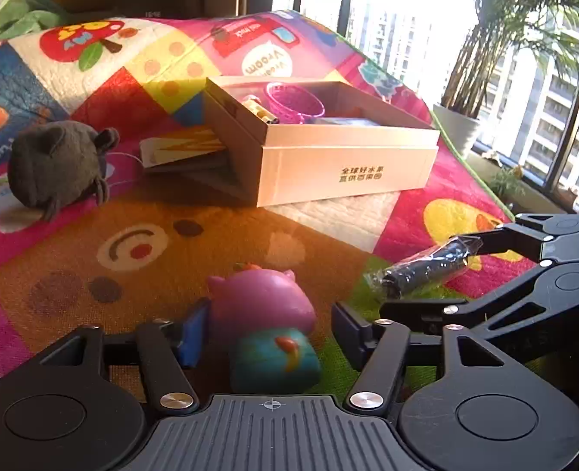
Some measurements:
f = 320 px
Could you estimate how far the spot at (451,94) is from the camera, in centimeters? 156.9 cm
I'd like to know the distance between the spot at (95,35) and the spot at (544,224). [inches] 21.6 in
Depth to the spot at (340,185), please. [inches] 11.0 in
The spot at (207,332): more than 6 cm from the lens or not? Yes
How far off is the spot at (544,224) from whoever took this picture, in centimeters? 18.2 cm
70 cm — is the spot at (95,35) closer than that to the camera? Yes
